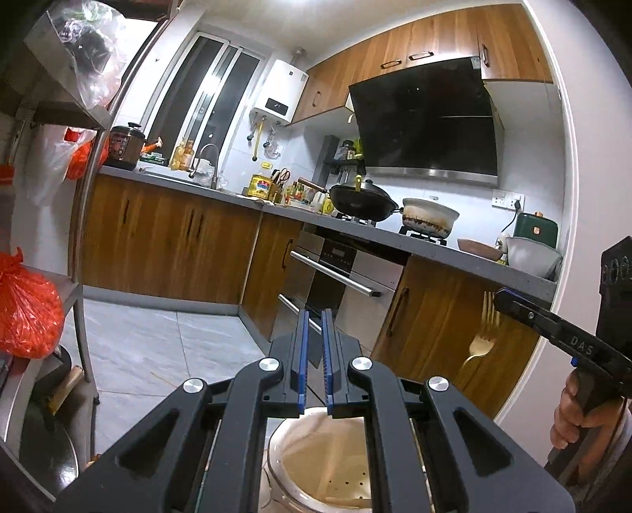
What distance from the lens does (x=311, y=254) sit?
3.372 ft

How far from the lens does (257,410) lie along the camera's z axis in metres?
0.061

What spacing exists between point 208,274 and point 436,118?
1548mm

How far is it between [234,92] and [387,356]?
2.269 metres

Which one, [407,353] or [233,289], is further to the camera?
[233,289]

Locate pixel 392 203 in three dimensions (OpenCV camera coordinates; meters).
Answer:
(0.384, -0.268, 1.114)

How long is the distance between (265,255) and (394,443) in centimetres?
136.6

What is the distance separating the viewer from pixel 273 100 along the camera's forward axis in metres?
1.658

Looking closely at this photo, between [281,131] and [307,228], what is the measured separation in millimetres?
1298

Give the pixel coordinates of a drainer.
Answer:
(320, 466)

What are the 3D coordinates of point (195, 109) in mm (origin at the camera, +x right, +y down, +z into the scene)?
(-987, -1262, 1590)

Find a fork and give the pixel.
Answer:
[480, 347]

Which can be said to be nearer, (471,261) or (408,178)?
(471,261)

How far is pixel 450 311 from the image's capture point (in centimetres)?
52.9

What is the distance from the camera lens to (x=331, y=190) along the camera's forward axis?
1.194m

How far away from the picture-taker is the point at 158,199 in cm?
111.1

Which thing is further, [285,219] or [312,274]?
[285,219]

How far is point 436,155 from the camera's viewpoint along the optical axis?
1058mm

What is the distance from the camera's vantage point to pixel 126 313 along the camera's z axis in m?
1.068
